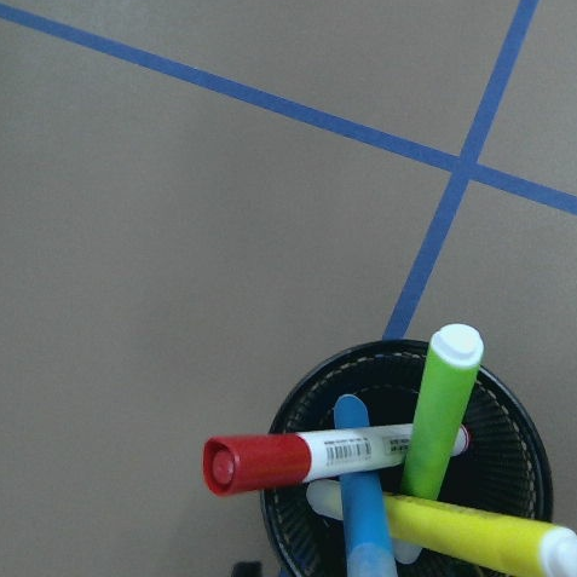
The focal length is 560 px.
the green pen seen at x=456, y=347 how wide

The green pen seen at x=456, y=347: about 1.5cm.

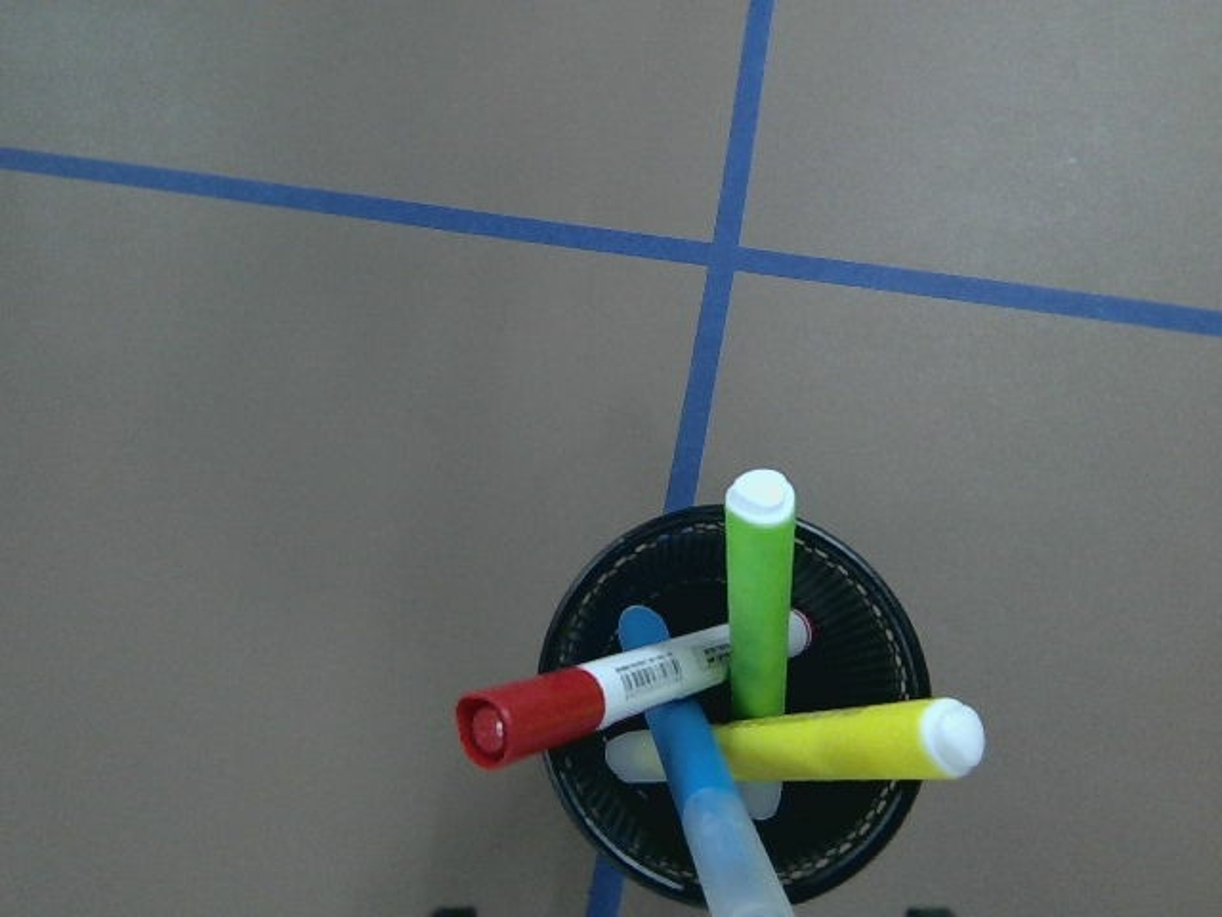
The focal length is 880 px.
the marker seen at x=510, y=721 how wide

The marker seen at x=510, y=721: about 1.4cm.

